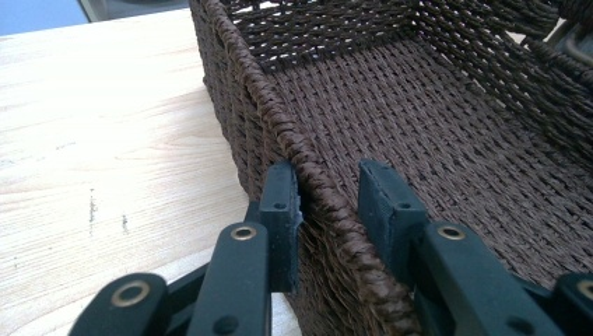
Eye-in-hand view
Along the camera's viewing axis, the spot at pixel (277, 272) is 7.7 centimeters out.
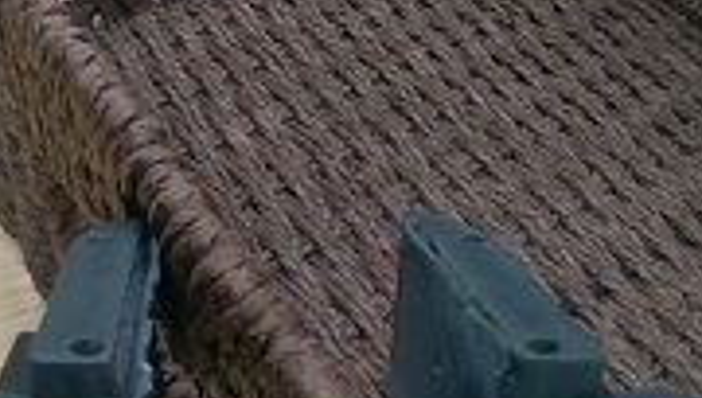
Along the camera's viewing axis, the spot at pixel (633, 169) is 26.5 centimeters out.
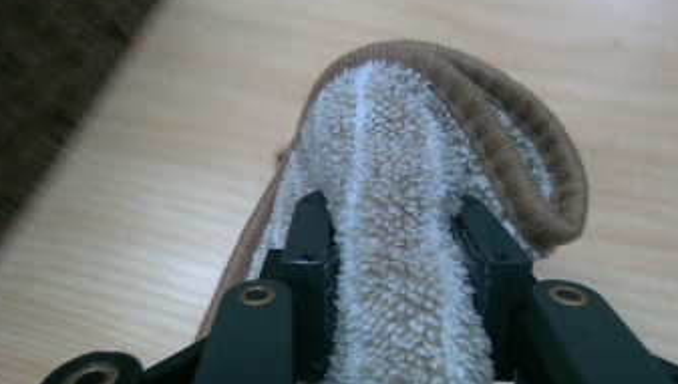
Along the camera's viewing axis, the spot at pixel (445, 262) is 7.9 centimeters out.
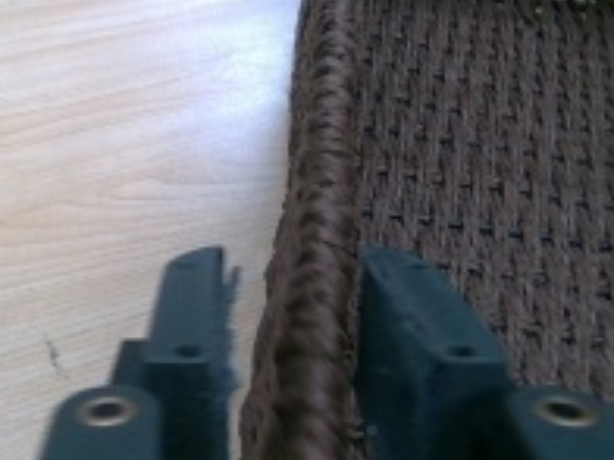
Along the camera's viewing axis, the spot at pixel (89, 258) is 23.9 centimeters out.
